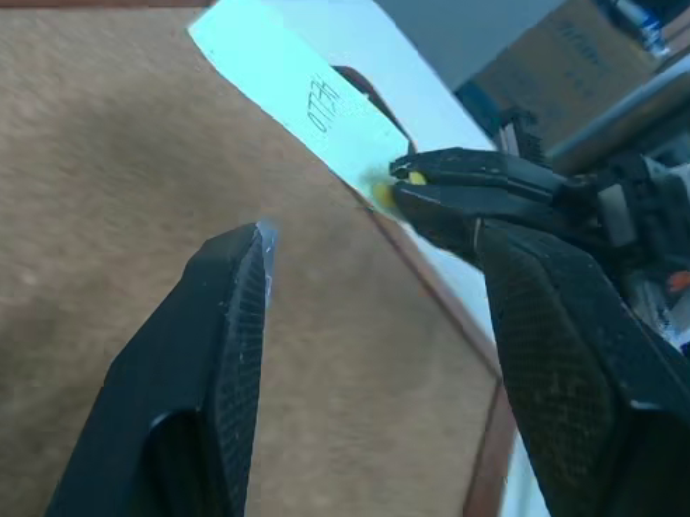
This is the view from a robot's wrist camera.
> The note at <288, 87>, length end to end? (in centimetres)
Roughly 6.9 centimeters.
